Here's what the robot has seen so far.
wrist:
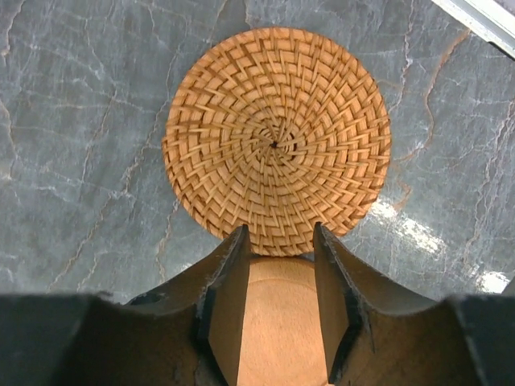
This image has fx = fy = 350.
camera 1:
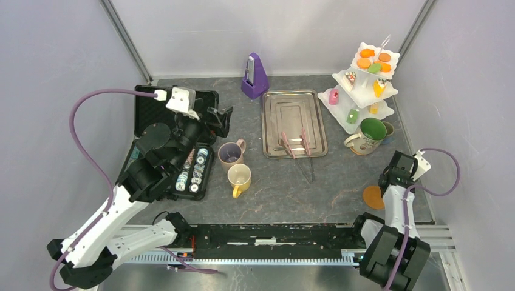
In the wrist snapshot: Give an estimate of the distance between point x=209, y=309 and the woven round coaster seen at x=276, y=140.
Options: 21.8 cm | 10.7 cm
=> 10.7 cm
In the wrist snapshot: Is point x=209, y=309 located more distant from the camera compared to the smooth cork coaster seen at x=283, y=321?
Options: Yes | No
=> No
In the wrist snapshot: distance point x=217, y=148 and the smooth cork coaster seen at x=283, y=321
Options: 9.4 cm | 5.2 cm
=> 9.4 cm
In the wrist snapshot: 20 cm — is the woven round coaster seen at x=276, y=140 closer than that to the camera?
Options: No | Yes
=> Yes
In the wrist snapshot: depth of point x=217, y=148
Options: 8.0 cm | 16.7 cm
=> 16.7 cm
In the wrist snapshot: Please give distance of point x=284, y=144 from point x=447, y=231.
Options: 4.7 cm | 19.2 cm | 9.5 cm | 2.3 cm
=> 9.5 cm
